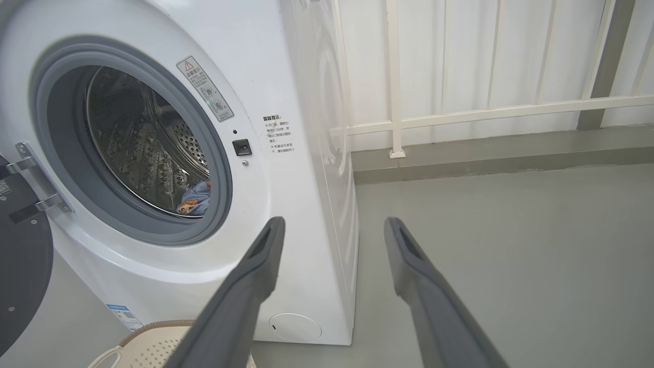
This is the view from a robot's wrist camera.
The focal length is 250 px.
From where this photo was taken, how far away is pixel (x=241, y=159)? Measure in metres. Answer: 0.342 metres
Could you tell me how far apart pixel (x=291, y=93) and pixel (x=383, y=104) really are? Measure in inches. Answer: 34.8 inches
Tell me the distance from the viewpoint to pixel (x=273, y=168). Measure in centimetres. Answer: 32.2 centimetres
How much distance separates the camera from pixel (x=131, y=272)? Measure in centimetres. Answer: 47.8 centimetres
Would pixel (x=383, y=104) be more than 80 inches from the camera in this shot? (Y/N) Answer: N
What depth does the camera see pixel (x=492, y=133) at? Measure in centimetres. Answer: 115.3 centimetres
